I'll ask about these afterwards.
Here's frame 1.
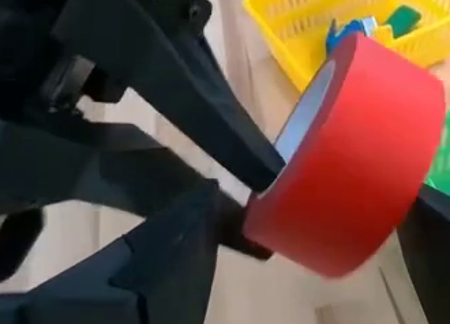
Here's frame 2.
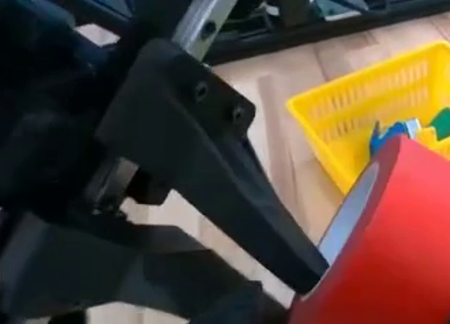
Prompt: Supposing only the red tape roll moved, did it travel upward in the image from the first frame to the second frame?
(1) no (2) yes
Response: 1

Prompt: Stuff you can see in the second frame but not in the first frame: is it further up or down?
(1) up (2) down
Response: 1

